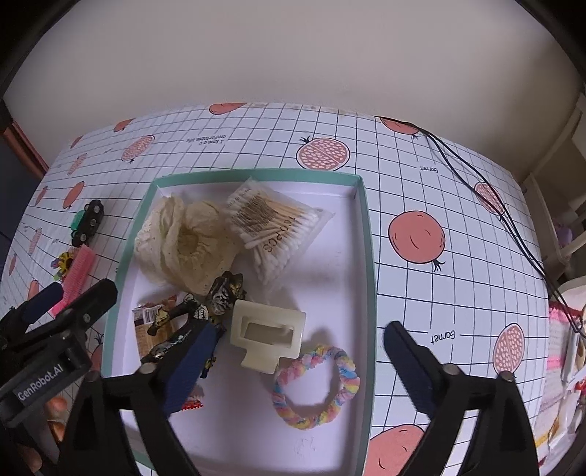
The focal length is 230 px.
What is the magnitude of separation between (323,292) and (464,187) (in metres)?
0.257

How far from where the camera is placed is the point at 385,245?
0.679 ft

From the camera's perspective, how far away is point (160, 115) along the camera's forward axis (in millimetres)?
365

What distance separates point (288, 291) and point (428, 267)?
0.456 feet

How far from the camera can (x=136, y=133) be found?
0.344 m

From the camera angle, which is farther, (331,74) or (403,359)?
(331,74)

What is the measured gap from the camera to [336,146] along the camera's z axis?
10.52 inches

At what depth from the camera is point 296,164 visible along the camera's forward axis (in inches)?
10.01

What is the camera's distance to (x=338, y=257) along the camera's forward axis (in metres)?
0.199

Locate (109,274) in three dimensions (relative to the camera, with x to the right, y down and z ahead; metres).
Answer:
(-0.227, 0.028, 0.206)

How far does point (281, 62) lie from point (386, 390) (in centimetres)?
48.2

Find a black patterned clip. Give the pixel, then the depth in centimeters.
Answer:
(219, 296), 17.1 centimeters

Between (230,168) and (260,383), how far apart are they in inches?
9.42

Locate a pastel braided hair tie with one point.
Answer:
[315, 384]

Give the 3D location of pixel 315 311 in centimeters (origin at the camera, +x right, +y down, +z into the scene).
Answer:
(1.7, 4.9, 18.1)

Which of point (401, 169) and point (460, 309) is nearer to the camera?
point (460, 309)

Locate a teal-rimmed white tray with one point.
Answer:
[368,234]

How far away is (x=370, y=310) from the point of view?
0.555ft

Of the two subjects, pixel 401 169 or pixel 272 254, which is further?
pixel 401 169

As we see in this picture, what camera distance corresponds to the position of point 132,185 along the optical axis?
264 mm

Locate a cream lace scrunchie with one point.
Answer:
(182, 242)
